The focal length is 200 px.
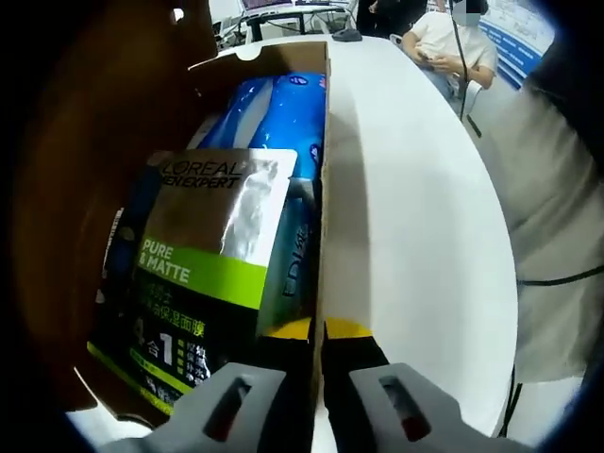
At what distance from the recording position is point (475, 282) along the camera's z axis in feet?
0.393

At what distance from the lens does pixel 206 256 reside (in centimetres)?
7.7

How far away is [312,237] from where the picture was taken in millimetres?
104

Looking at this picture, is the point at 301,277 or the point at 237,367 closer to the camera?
the point at 237,367

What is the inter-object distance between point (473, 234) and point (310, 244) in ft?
0.483

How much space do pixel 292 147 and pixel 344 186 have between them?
0.065m

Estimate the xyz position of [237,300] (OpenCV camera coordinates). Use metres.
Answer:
(-0.030, 0.028, 0.071)

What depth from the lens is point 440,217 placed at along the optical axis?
144 millimetres

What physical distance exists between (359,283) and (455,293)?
8.0 cm

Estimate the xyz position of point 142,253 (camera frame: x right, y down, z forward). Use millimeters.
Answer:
(-89, 12, 75)

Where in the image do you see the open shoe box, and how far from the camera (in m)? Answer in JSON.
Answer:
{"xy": [316, 142], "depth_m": 0.114}

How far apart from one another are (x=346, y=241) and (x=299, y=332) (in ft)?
0.256

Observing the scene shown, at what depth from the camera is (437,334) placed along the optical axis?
10.9 centimetres

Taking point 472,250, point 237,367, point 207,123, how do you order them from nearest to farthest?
1. point 237,367
2. point 472,250
3. point 207,123

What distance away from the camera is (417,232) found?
0.460 ft

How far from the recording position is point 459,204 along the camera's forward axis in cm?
14.7

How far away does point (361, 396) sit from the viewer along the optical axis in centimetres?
4.5

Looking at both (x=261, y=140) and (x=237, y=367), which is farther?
(x=261, y=140)
